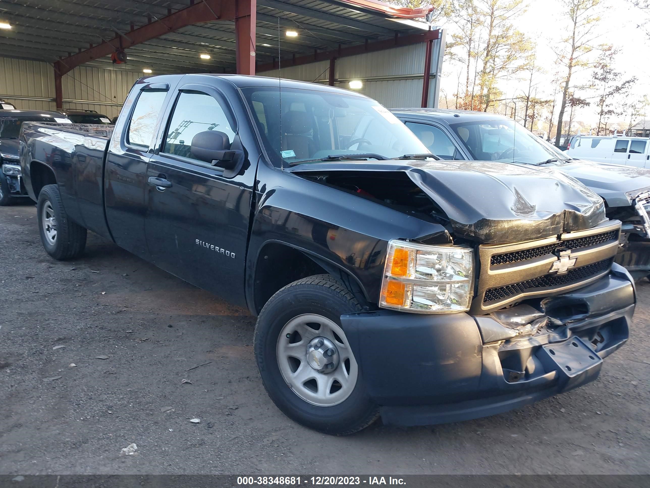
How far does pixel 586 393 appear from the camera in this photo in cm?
341

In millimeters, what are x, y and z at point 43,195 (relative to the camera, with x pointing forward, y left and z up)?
(5781, 3185, 543)

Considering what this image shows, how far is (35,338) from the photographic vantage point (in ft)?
12.8

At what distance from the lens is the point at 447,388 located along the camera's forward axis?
238 cm

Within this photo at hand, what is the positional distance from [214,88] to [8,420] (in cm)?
245

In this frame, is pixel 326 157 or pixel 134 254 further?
pixel 134 254

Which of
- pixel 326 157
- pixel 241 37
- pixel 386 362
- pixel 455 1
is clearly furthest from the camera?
pixel 455 1

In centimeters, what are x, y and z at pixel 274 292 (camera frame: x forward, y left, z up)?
(335, 33, -32)

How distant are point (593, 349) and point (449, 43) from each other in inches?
1196

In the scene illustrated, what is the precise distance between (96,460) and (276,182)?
174 cm

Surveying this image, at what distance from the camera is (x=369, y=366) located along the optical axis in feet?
8.04

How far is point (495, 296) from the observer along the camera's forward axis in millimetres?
2549

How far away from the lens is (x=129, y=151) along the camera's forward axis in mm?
4312

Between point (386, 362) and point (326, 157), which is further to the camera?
point (326, 157)

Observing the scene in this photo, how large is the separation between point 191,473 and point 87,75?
32.2 meters

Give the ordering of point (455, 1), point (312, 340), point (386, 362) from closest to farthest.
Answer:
point (386, 362) → point (312, 340) → point (455, 1)

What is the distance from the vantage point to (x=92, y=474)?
2.43 metres

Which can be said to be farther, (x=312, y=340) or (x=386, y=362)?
(x=312, y=340)

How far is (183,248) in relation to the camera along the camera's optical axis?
3760 mm

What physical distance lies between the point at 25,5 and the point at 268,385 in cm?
1847

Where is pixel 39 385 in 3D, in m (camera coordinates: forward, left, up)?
(3.23, 1.81, -0.89)

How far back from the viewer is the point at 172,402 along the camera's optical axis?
10.2 ft

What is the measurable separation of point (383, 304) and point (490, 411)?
74cm
